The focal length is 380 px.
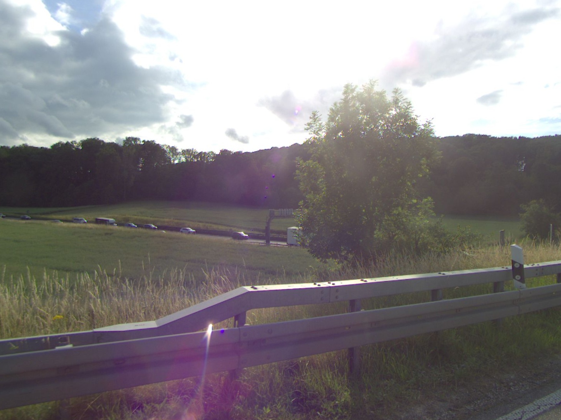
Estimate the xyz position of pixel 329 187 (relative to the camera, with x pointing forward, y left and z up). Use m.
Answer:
(14.18, -1.79, 0.79)

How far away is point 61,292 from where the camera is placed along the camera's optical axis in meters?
21.1

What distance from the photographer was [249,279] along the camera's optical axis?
105ft

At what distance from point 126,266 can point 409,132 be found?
2899 cm

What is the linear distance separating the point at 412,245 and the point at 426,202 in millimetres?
2118

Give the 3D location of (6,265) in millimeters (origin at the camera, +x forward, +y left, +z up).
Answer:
(29643, 22299, -4391)

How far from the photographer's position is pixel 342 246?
1565 centimetres

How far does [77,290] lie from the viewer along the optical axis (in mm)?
22613

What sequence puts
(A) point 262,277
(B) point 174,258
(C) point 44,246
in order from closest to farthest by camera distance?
(A) point 262,277 < (B) point 174,258 < (C) point 44,246

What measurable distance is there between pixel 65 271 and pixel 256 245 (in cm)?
3108

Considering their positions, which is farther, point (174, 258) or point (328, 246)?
point (174, 258)

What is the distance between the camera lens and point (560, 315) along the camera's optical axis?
6157mm

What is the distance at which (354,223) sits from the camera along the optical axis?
44.2 feet

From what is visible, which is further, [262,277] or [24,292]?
[262,277]

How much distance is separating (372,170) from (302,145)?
2581mm

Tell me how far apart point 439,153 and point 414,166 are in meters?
1.17

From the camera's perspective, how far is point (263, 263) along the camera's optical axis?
40712mm

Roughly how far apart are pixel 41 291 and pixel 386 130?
68.5ft

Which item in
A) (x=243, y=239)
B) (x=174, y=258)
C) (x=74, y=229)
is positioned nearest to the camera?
(x=174, y=258)

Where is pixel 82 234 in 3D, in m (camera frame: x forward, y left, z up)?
(66.43, 35.56, -4.29)

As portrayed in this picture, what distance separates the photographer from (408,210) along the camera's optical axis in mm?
14892

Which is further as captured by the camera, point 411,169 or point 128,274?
point 128,274

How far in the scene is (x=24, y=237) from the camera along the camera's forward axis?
6110 centimetres
